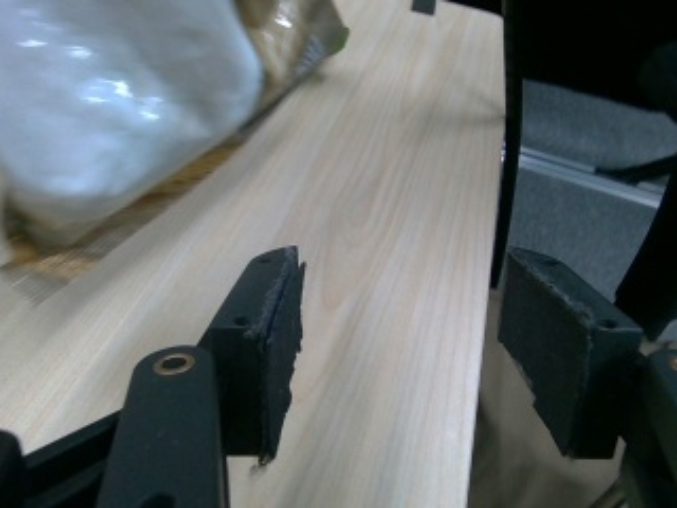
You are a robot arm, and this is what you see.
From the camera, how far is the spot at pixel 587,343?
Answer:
7.0 cm
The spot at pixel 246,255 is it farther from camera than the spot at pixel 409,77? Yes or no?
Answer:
no
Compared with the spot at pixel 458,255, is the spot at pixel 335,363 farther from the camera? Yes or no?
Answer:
no
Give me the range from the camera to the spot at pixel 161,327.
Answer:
18.9 cm
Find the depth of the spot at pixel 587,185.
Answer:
129.3 cm
